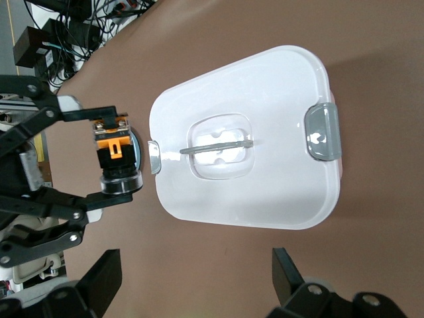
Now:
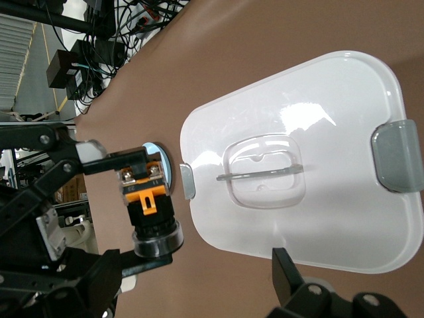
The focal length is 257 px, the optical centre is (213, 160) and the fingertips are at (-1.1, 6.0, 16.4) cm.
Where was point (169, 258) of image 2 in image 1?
[129, 196]
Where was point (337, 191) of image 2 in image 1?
[278, 161]
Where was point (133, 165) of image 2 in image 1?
[105, 118]
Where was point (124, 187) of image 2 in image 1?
[96, 134]
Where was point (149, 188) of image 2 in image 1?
[116, 137]
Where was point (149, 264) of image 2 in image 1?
[113, 200]
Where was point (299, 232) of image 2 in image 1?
[247, 198]
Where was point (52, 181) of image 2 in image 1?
[36, 124]
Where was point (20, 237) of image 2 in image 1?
[5, 168]
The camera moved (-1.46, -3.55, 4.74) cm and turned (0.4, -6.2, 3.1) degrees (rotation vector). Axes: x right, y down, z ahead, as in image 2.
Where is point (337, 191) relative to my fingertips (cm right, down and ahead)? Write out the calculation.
Same point in image 1: (278, 161)
Lens distortion: small
With the camera's turn undone = (278, 161) rotated by (-0.4, 6.2, -3.1) degrees = (309, 158)
Disparity in y = 158 - 191 = -33 px
Pixels from centre = 158 - 160 = -2 px
Depth = (focal length * move down - pixels from centre * move ahead) / disparity = (257 * (-3.55) - (-2) * 4.74) / (-33) = (-912.35 - (-9.48)) / (-33) = -902.87 / (-33) = 27.4 cm
Right of the camera = (x - centre x) * depth / focal length = (337 - 213) * 27.4 / 257 = 13.2 cm
Down from the camera = (y - centre y) * depth / focal length = (191 - 160) * 27.4 / 257 = 3.3 cm
Offset = (right, down, depth) - fingertips = (13.2, 3.3, 27.4) - (-1.1, 6.0, 16.4) = (14.3, -2.7, 11.0) cm
Would closing now pinch that exact spot? no
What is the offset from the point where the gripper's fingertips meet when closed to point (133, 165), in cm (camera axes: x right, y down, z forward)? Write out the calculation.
Same point in image 1: (105, 118)
Lens distortion: small
With the camera's turn undone = (105, 118) rotated by (-0.4, 6.2, -3.1) degrees = (135, 126)
Disparity in y = 126 - 165 = -39 px
Pixels from centre = 126 - 160 = -34 px
Depth = (focal length * move down - pixels from centre * move ahead) / disparity = (257 * (-3.55) - (-34) * 4.74) / (-39) = (-912.35 - (-161.16)) / (-39) = -751.19 / (-39) = 19.3 cm
Right of the camera = (x - centre x) * depth / focal length = (133 - 213) * 19.3 / 257 = -6.0 cm
Down from the camera = (y - centre y) * depth / focal length = (165 - 160) * 19.3 / 257 = 0.4 cm
Offset = (right, down, depth) - fingertips = (-6.0, 0.4, 19.3) - (-1.1, 6.0, 16.4) = (-4.9, -5.6, 2.9) cm
Would closing now pinch that exact spot? no
